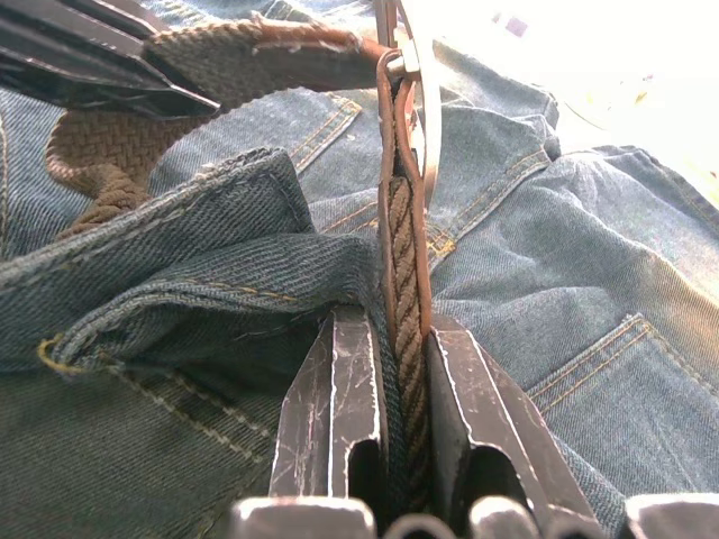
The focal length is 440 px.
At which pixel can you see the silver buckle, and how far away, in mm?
(410, 69), 87 mm

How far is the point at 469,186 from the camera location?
0.803 ft

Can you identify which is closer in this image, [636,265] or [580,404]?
[580,404]

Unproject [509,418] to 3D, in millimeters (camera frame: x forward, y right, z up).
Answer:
(62, 21, -21)

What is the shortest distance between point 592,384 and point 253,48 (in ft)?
0.59

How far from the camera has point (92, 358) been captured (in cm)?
7.8

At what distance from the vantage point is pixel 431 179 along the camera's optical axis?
0.09m

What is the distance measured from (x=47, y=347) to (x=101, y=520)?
1.83 inches

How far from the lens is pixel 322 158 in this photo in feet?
0.73

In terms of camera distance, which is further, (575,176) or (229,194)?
(575,176)

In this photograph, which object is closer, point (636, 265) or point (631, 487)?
point (631, 487)

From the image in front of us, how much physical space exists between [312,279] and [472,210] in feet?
0.54

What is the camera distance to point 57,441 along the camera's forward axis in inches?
3.94

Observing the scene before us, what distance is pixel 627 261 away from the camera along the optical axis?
244 mm

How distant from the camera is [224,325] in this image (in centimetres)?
9.1

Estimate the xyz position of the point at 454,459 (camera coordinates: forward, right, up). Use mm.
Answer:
(62, 13, -26)

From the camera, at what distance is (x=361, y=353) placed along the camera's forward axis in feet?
0.23

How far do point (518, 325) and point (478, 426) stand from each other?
0.14 m
